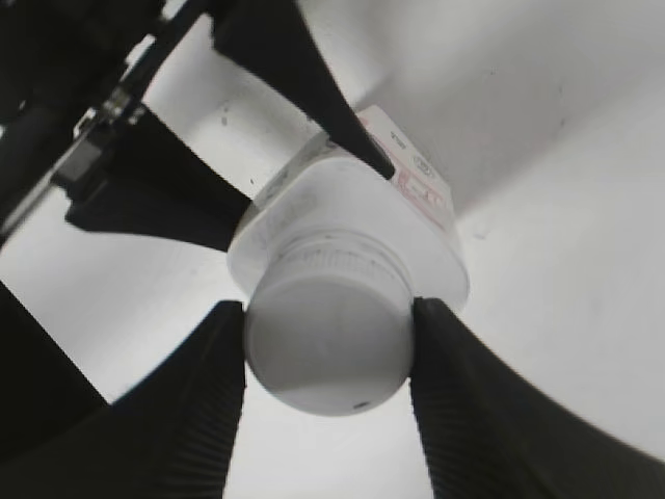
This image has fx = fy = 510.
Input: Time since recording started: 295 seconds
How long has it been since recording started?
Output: 295 seconds
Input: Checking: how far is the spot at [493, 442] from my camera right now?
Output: 2.7 inches
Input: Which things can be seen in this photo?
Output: A capped container, gripper fingers and a pale surface
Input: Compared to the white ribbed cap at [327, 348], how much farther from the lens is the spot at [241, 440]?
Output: 6.3 inches
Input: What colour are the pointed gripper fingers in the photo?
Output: Black
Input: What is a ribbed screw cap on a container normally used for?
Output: It closes the container and keeps its contents from spilling out.
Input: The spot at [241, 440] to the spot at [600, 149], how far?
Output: 8.8 inches
